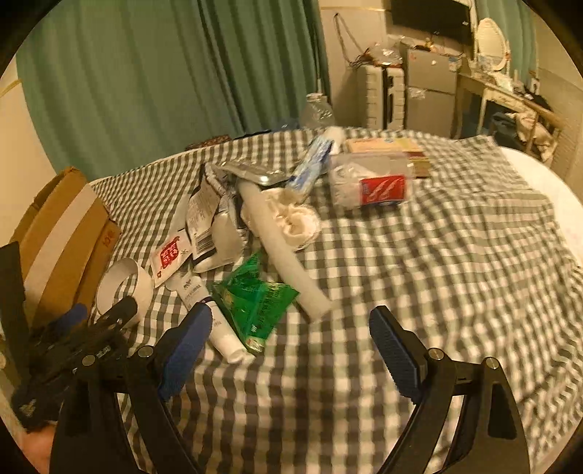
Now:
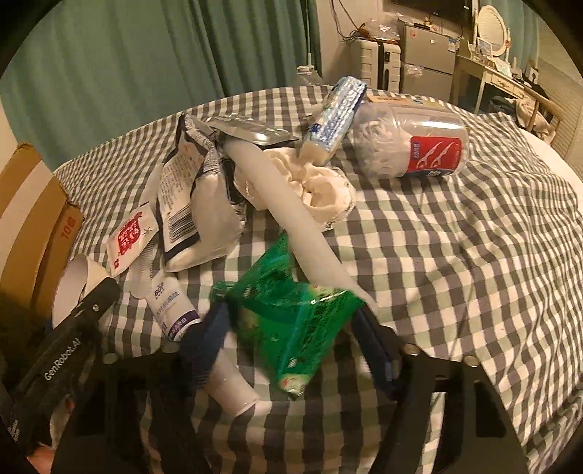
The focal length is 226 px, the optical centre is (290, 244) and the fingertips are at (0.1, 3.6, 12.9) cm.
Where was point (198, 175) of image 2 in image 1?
[215, 213]
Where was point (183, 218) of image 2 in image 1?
[205, 238]
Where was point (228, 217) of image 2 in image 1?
[235, 238]
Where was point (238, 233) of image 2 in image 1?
[241, 249]
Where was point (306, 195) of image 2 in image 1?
[286, 226]
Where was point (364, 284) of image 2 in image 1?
[321, 284]
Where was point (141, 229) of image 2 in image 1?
[179, 250]
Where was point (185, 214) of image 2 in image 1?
[207, 235]
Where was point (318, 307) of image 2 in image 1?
[268, 292]
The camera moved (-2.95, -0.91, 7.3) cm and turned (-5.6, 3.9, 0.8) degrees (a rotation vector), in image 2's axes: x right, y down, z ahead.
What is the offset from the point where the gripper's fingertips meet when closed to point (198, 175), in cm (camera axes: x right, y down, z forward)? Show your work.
In image 1: (215, 213)
Lens distortion: too large to triangulate
Depth ≈ 11.1 cm
Right of the camera ≈ -5.0 cm
Down from the camera ≈ -3.7 cm
Offset = (right, down, depth) - fingertips = (-5.0, -3.7, 11.1) - (0.1, 3.6, 12.9) = (-5.1, -7.3, -1.8) cm
Would the fingertips close on that exact spot? no
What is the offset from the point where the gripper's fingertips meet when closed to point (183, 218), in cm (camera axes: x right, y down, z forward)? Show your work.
In image 1: (205, 238)
Lens distortion: small
Without the rotation = (205, 238) rotated by (5.6, -3.9, -0.8) degrees = (186, 217)
Parallax in x = 186 - 183 = 3 px, too small to triangulate
Depth ≈ 14.8 cm
Right of the camera ≈ -7.7 cm
Down from the camera ≈ -1.9 cm
Offset = (right, down, depth) - fingertips = (-7.7, -1.9, 14.8) - (0.1, 3.6, 12.9) = (-7.8, -5.5, 1.9) cm
Would the fingertips close on that exact spot? no
